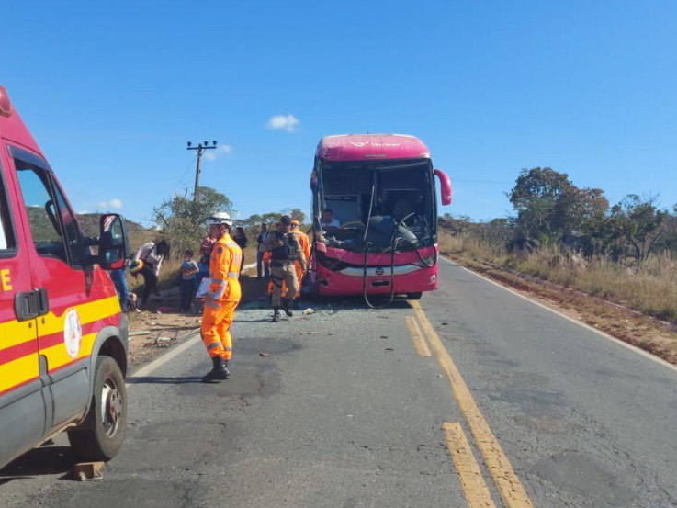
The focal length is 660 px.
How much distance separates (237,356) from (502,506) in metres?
4.74

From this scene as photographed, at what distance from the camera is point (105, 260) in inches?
171

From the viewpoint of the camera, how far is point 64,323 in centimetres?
399

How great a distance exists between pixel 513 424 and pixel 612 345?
17.4ft

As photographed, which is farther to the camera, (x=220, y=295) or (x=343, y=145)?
(x=343, y=145)

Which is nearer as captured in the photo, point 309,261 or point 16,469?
point 16,469

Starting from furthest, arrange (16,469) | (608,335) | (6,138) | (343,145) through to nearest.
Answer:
(343,145), (608,335), (16,469), (6,138)

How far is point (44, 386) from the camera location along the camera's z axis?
3.65 metres

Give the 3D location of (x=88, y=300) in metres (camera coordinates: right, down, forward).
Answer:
(-1.66, 0.31, 4.40)

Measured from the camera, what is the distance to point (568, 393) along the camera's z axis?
6938 millimetres

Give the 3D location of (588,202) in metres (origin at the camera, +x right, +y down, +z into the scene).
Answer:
(11.95, -2.48, 31.70)

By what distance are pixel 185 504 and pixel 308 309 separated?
873cm

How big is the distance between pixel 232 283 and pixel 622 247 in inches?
727

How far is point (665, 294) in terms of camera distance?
47.9 ft

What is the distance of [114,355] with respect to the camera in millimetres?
5066

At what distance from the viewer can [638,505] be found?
13.8 feet

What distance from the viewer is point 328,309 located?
1298 centimetres

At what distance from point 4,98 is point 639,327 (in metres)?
11.4

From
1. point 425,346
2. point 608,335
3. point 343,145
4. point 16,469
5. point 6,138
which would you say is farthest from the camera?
point 343,145

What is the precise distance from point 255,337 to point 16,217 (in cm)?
620

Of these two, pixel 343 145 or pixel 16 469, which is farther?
pixel 343 145

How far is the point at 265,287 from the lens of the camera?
16503mm

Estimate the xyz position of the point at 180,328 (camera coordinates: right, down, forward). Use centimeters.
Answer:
(-259, 121, 1086)
